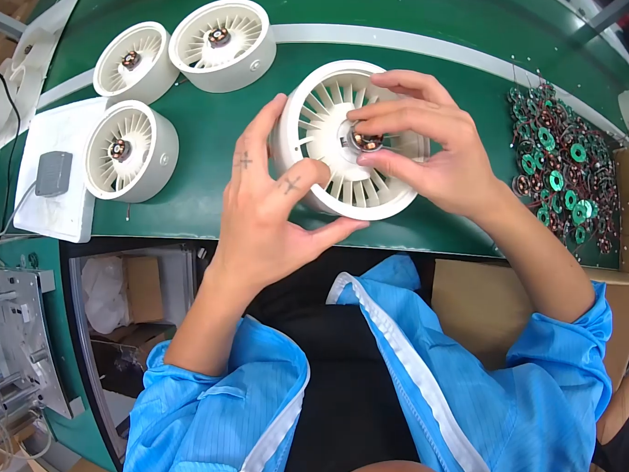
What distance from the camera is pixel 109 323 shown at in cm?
72.7

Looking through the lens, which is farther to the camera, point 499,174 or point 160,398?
point 499,174

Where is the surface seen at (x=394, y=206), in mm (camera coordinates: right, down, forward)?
(72, -27, 247)

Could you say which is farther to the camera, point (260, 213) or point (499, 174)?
point (499, 174)

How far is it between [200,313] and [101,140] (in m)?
0.32

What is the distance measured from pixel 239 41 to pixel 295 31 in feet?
0.28

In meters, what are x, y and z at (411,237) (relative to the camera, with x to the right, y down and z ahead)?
(0.127, 0.001, 0.357)

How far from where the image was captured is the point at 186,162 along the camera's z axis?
0.35 m

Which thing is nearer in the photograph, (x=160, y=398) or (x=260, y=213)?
(x=260, y=213)

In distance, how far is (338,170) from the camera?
0.25 metres

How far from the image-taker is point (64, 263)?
0.37 m

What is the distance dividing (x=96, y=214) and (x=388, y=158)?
1.416 ft

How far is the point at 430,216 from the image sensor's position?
34.7 cm

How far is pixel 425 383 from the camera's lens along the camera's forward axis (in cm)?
19.4

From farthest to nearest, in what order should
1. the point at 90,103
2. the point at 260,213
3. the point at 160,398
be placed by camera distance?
the point at 90,103
the point at 160,398
the point at 260,213

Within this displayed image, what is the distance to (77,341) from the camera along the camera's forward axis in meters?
0.38

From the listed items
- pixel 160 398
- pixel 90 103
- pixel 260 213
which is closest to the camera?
pixel 260 213

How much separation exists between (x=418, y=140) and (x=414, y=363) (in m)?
0.20

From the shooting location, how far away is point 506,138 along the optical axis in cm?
34.6

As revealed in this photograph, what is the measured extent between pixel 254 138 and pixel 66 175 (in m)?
0.40

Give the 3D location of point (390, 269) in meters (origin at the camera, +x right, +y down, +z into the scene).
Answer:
(0.129, 0.056, 0.467)

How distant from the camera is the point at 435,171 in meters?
0.21

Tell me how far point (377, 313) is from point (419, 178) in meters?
0.14
